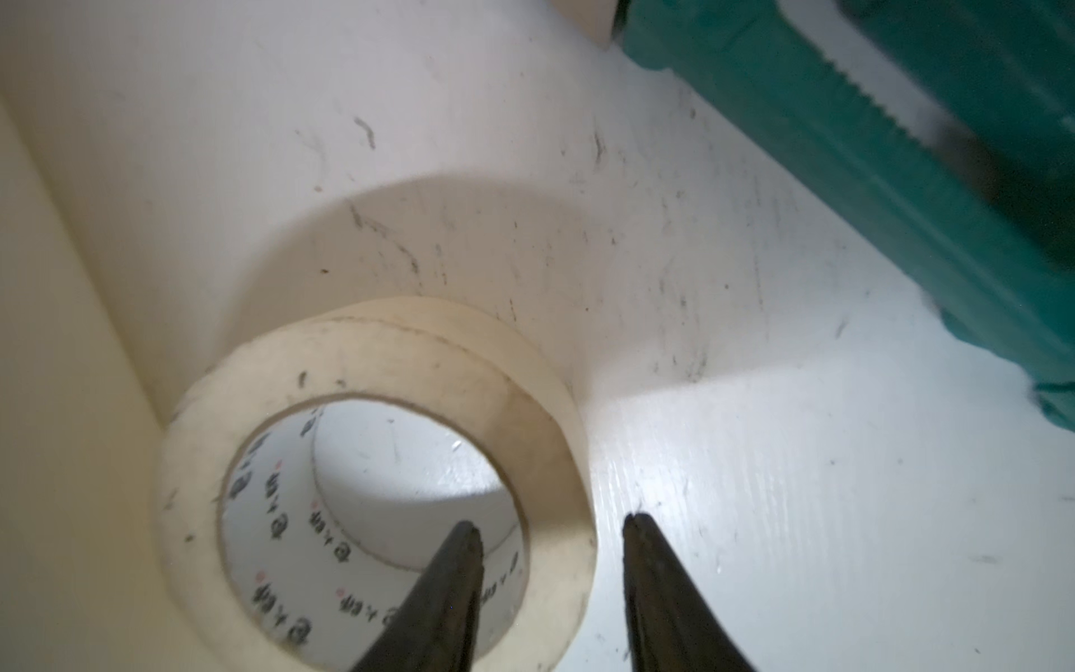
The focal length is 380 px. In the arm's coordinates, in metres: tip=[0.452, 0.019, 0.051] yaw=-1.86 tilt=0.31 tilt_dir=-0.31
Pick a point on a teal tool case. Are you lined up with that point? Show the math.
Teal tool case: pixel (834, 127)
Where the gripper would land: (546, 544)
Gap right in the image ≈ 0.058 m
Gap up in the image ≈ 0.091 m
Image right, in the arm's axes = (cos(yaw), sin(yaw)) = (cos(-1.86), sin(-1.86)) = (-0.285, -0.958)
Image up, in the arm's axes = (-sin(yaw), cos(yaw)) = (0.958, -0.285)
Move = gap right × image right + gap up × image up = 0.058 × (-0.285, -0.958) + 0.091 × (0.958, -0.285) = (0.071, -0.081) m
Goal = tip + move = (0.452, 0.019) + (0.071, -0.081) = (0.523, -0.062) m
Length of the move = √(0.071² + (-0.081)²) = 0.108 m
Lined up (within 0.02 m)? 0.108 ≥ 0.02, so no
